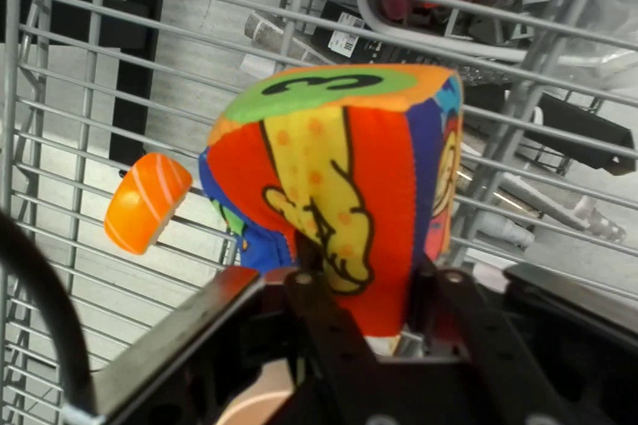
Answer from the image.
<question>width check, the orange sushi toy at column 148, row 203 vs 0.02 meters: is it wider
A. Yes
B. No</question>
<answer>A</answer>
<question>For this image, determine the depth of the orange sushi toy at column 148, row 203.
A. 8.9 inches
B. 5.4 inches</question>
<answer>A</answer>
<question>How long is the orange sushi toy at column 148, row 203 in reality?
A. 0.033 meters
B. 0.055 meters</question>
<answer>B</answer>
